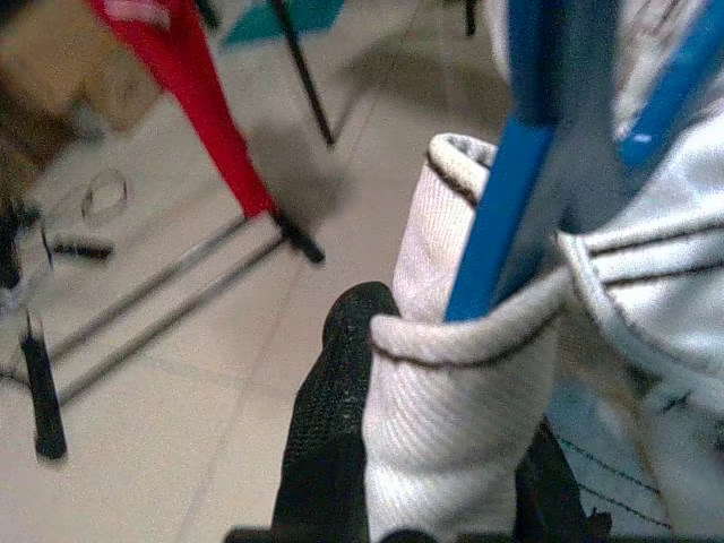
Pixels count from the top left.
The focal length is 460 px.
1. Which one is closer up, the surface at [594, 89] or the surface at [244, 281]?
the surface at [594, 89]
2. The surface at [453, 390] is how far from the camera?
0.062 metres
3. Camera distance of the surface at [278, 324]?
0.953 metres
